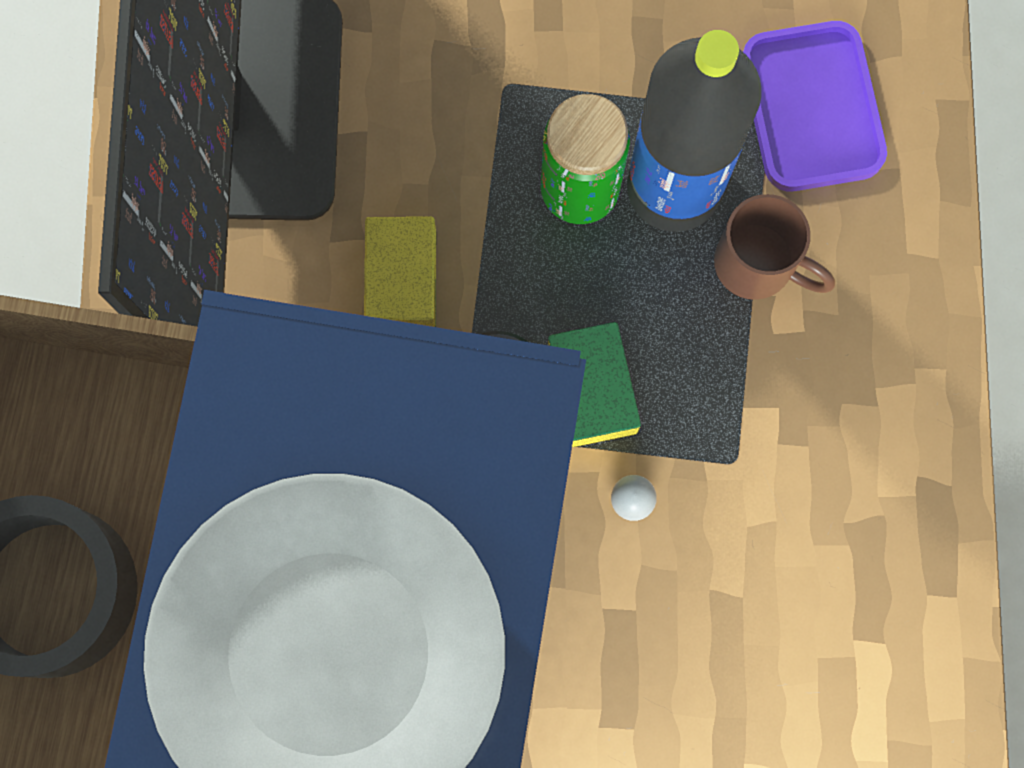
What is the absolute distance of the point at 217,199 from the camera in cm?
131.1

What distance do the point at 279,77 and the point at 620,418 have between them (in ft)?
1.481

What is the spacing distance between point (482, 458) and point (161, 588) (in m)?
0.171

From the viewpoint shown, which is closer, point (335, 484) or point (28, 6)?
point (335, 484)

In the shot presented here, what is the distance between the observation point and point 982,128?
7.516ft

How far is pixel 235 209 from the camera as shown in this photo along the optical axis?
144.3cm

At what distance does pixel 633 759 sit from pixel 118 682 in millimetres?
587

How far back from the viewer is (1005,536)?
7.132 feet

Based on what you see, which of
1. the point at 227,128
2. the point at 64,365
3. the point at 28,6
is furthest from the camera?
the point at 28,6

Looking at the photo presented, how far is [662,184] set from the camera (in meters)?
1.336

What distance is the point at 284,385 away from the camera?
31.90 inches

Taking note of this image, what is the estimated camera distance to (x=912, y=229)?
145.1 cm

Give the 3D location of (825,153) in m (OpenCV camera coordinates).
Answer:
(0.290, -0.213, 1.462)

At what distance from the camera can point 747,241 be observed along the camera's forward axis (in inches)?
56.81

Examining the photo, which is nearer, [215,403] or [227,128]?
[215,403]

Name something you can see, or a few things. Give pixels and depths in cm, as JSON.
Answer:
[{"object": "plate", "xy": [324, 634], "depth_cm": 78.1}, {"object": "ball", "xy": [633, 497], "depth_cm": 136.1}]

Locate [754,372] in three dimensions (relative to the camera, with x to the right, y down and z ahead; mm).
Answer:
(218, -10, 1424)

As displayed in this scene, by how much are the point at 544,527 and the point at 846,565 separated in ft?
2.169
